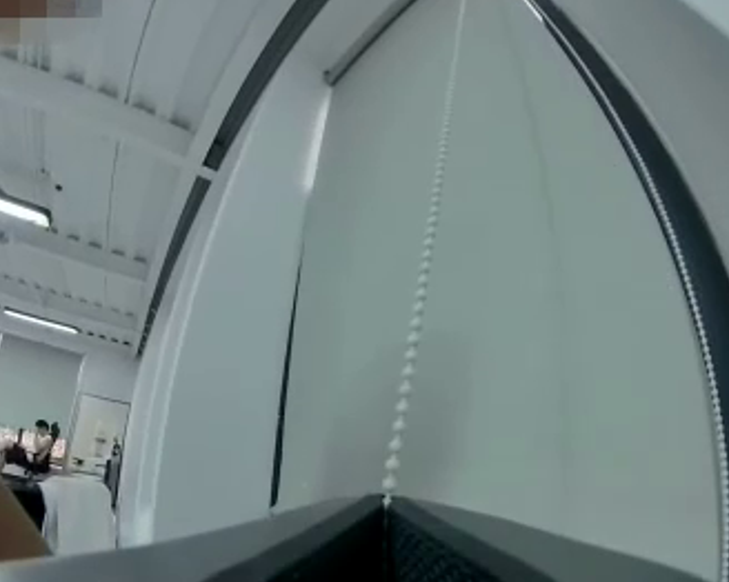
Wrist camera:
<question>So how far away from us is the spot at (x=81, y=332) in this picture (m)?</question>
<answer>4.54</answer>
<question>What's the camera's distance to the spot at (x=174, y=267) (m)?</question>
<answer>2.84</answer>
<question>how far away is the spot at (x=161, y=152) from the camera in this shot
Use m.</question>
<answer>1.76</answer>
<question>Let me check the distance from the spot at (x=276, y=216) to the spot at (x=296, y=432). Use m.</question>
<answer>0.54</answer>
<question>how far the spot at (x=174, y=267) from the spot at (x=81, y=332)
Use m.</question>
<answer>3.40</answer>
<question>Find how much deeper the spot at (x=198, y=216) is than the spot at (x=276, y=216) in this image. Use m.</question>
<answer>1.29</answer>
<question>From this vantage point, how far off is the spot at (x=150, y=161) (m)?</question>
<answer>2.01</answer>
<question>How far is the spot at (x=296, y=432) from where the picture was taken (m)?</question>
<answer>0.62</answer>
